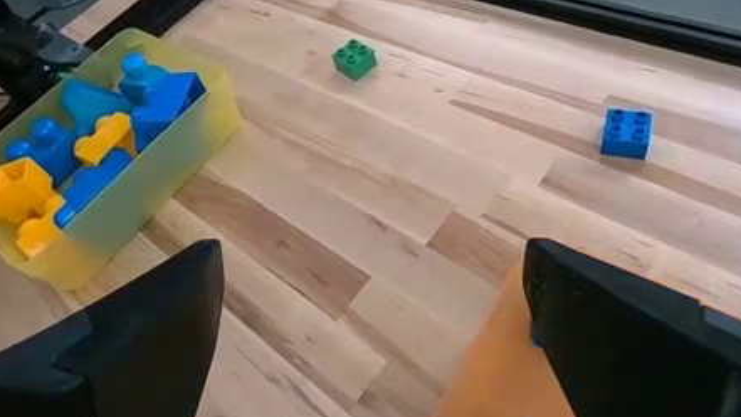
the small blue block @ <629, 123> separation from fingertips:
15.3in
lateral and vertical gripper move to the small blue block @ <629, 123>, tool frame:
right 8.8in, down 2.4in
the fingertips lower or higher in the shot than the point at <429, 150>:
lower
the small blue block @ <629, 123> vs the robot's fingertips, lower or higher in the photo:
higher
